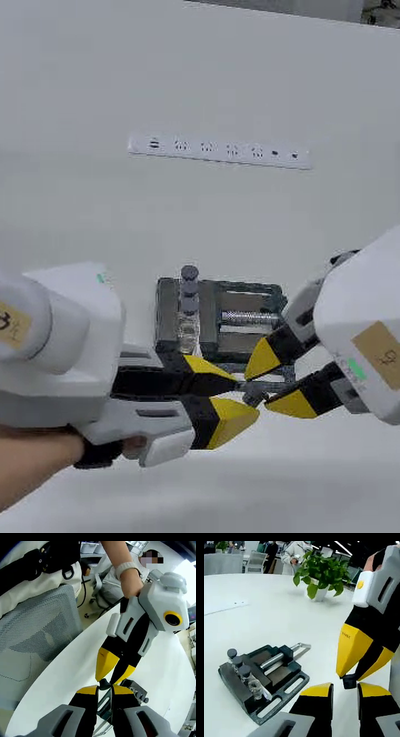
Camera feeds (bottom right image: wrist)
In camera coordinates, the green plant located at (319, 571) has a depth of 64 centimetres.
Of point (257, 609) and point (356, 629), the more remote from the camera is point (257, 609).
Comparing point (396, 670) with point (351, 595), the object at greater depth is point (351, 595).
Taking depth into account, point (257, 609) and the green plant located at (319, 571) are 40 centimetres apart.
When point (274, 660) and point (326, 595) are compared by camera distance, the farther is point (326, 595).
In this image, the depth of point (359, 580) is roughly 10 centimetres.
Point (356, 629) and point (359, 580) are 5 centimetres apart.
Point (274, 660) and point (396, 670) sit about 37 centimetres from each other.
